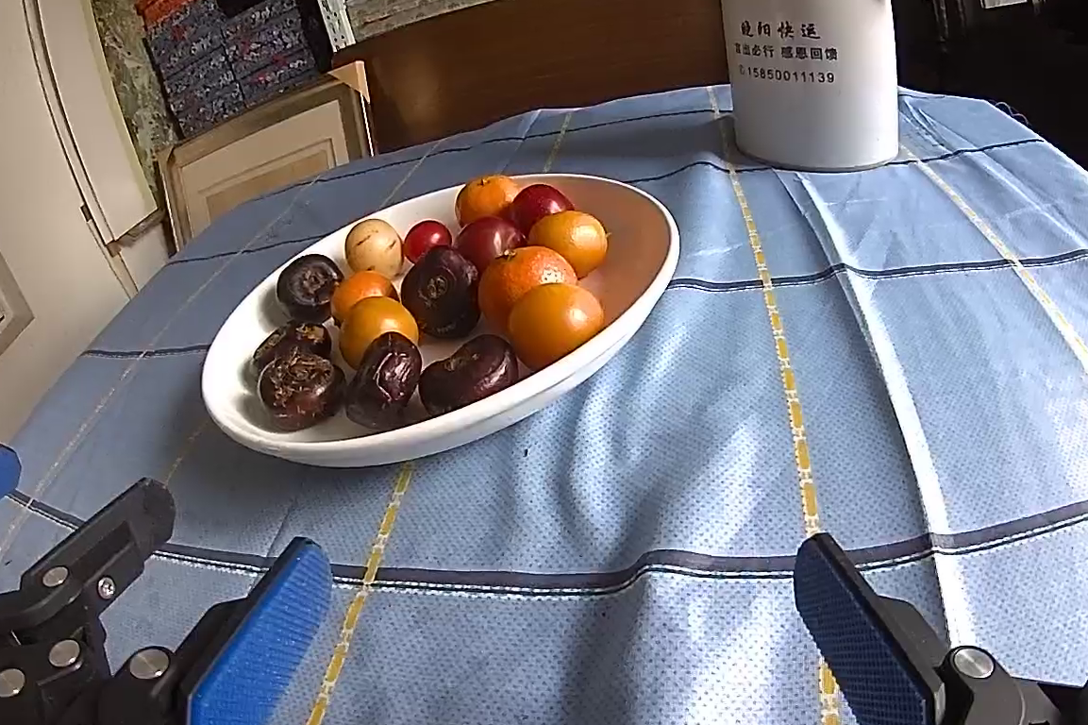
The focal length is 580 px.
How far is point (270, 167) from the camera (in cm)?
118.3
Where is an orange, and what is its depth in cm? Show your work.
Pixel: (552, 320)
Edges: (513, 345), (591, 293)
Apparent span = √((591 - 513)² + (345 - 293)²) = 94 px
Physical span ≈ 3.6 cm
Distance from the camera = focal length × physical span / apparent span = 580 × 3.6 / 94 = 22.2 cm
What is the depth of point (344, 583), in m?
0.19
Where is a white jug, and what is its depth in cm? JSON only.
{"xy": [809, 35], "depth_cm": 32.5}
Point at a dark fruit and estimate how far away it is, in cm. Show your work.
Pixel: (484, 362)
Edges: (422, 399), (512, 350)
Apparent span = √((512 - 422)² + (399 - 350)²) = 102 px
Physical span ≈ 4.1 cm
Distance from the camera = focal length × physical span / apparent span = 580 × 4.1 / 102 = 23.3 cm
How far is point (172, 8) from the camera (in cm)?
105.9
